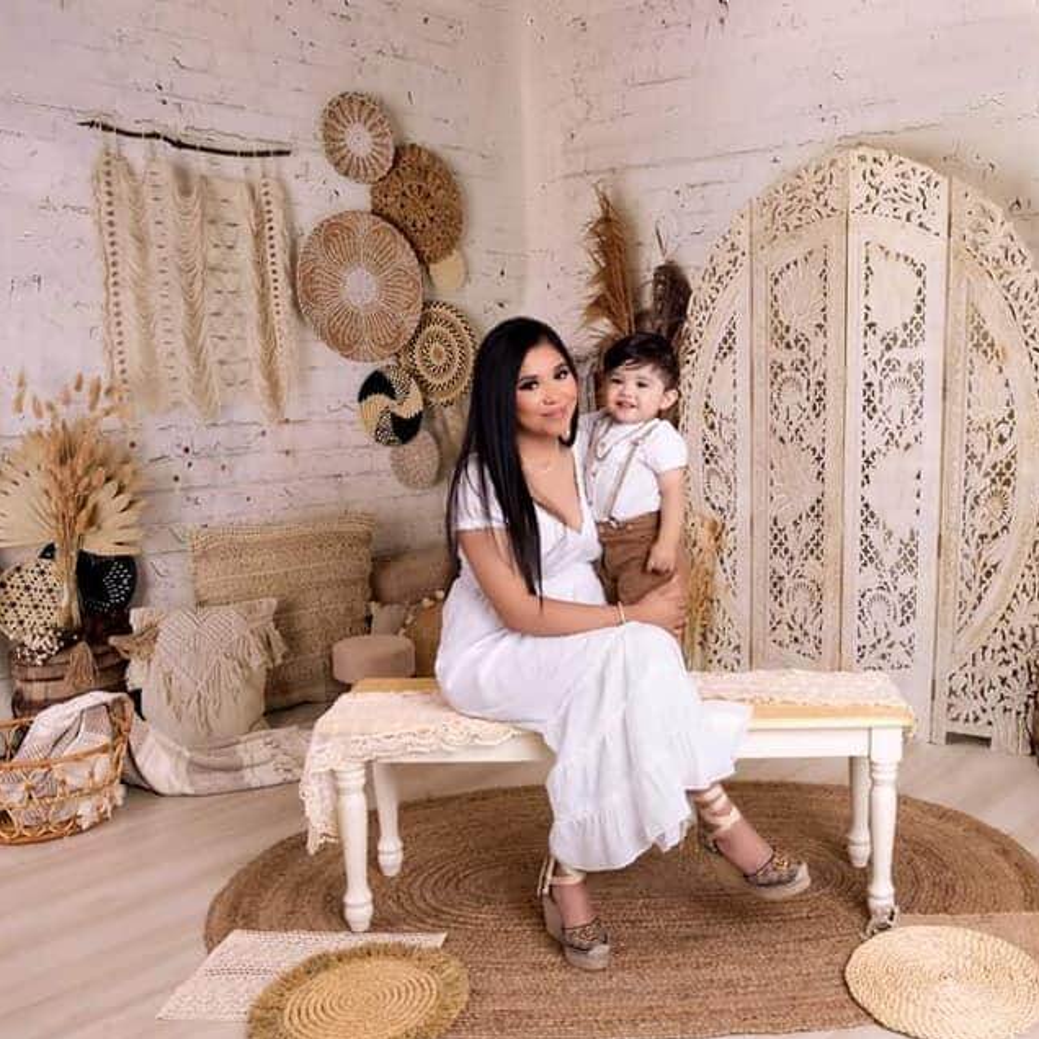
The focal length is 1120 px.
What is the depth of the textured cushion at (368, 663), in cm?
424.2
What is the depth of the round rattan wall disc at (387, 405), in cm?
488.7
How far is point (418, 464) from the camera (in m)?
4.980
